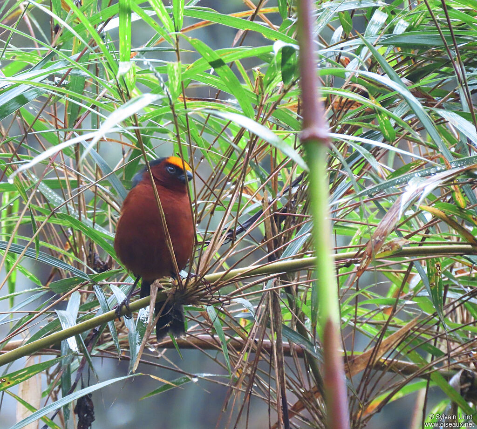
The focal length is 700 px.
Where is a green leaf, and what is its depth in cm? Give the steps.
Location: (262, 134)
Edges: (207, 109), (307, 167)
Size in pixels = sqrt((307 - 207)**2 + (167 - 109)**2) = 116 px
True size ~ 7.5 cm
Distance from the camera = focal length * true size / size in pixels = 700 * 7.5 / 116 = 45.3 cm
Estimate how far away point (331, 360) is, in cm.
36.8
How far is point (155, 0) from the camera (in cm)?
52.8
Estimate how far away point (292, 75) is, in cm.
54.9
